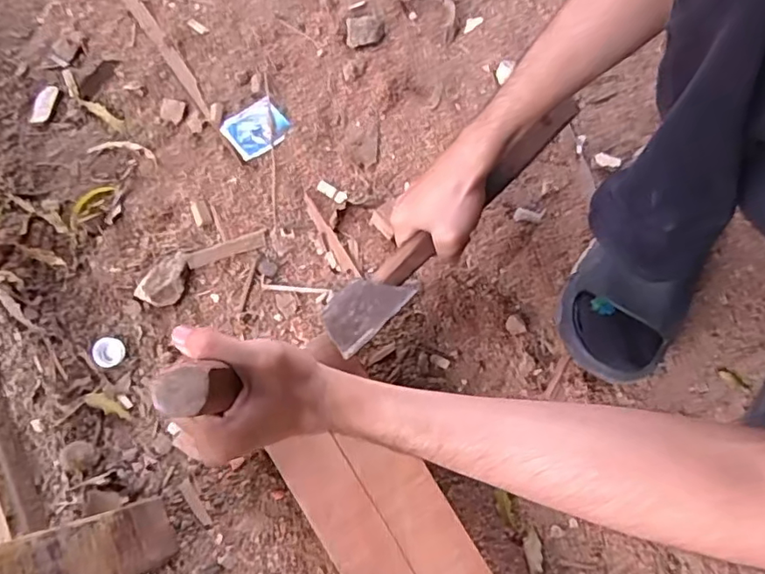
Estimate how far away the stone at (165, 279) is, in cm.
60.8
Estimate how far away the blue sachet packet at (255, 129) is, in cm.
65.1
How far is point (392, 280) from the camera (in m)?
0.483
